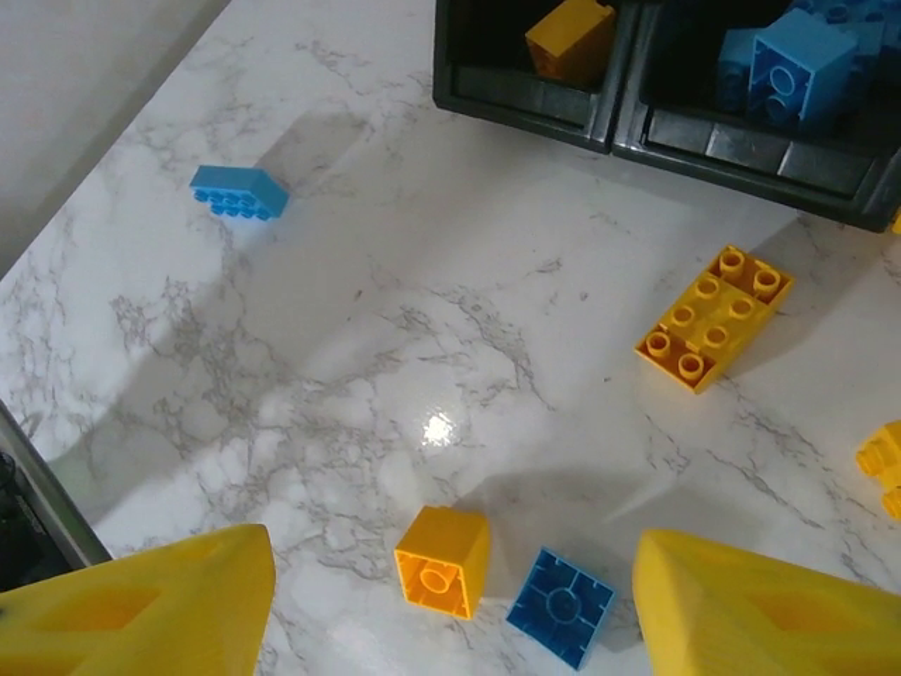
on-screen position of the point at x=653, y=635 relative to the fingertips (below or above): below
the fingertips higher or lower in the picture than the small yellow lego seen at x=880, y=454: lower
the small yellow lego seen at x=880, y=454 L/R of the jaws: right
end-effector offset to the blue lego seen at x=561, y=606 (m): right: 0.042, down: 0.113, forward: 0.085
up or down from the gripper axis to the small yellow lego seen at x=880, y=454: down
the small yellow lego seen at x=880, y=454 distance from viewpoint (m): 0.189
